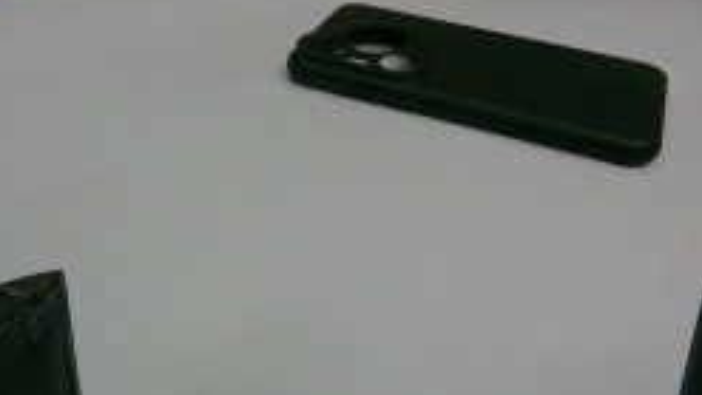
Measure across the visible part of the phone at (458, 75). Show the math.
Actual size: about 16.4 cm
Opposite edges: (301, 40), (664, 121)
Size in pixels = sqrt((664 - 301)^2 + (121 - 40)^2) = 372 px
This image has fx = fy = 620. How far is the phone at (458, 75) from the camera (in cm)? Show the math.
Distance from the camera = focal length * actual size / size in pixels = 620 * 16.4 / 372 = 27.3 cm
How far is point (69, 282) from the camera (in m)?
0.198
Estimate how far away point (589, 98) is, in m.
0.265
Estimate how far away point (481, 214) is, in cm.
22.5
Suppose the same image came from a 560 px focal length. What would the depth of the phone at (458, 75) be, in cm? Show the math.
Distance from the camera = focal length * actual size / size in pixels = 560 * 16.4 / 372 = 24.7 cm
